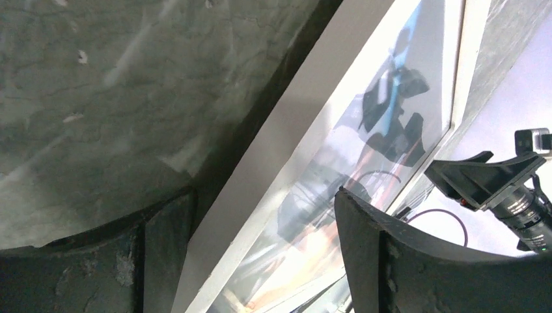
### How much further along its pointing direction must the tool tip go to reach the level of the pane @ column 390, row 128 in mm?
100

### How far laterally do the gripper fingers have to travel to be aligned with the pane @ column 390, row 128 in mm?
right by 108

